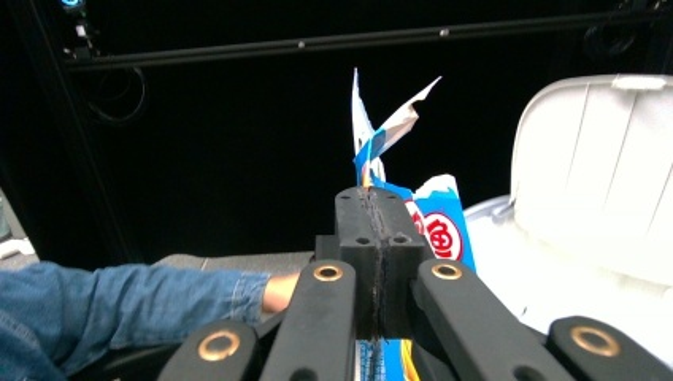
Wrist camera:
Query: distance camera the point at [259, 207]
Result: 4.9 feet
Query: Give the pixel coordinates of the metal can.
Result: metal can not found
Query: More than 3 feet between the camera and the point at [194, 19]? True or false?
Result: true
Query: Which has more distance from the camera: the point at [30, 183] or the bin lid?
Result: the point at [30, 183]
